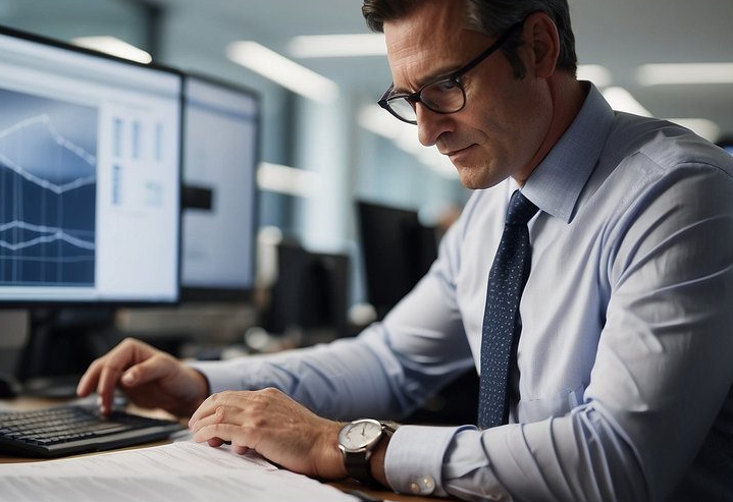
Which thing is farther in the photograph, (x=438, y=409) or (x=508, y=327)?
(x=438, y=409)

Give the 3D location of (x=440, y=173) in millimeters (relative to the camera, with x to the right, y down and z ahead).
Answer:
(1059, -1103, 13865)

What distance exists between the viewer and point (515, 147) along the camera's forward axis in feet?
3.92

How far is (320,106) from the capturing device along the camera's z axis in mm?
9117

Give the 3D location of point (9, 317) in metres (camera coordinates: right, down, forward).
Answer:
(-0.54, 0.10, 1.43)

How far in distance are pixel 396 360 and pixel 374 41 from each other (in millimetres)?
5907

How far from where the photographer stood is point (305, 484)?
0.87 m

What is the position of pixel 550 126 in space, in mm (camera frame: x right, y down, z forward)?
(229, -155, 1224)

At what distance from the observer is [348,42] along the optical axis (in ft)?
24.4

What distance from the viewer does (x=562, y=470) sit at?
2.84ft

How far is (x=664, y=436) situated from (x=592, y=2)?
5.74 m

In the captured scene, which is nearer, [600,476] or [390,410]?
[600,476]

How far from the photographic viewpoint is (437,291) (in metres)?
1.49

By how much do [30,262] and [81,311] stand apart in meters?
0.15

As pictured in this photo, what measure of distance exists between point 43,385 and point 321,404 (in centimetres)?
63

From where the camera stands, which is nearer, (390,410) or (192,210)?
(390,410)

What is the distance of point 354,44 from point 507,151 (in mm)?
6447

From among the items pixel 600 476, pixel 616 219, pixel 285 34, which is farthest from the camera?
pixel 285 34

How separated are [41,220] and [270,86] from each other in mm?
7030

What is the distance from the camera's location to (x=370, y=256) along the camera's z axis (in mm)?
2586

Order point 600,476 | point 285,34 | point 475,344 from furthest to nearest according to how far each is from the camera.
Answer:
point 285,34 → point 475,344 → point 600,476

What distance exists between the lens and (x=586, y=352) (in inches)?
42.6

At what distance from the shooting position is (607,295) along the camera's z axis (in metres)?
1.09
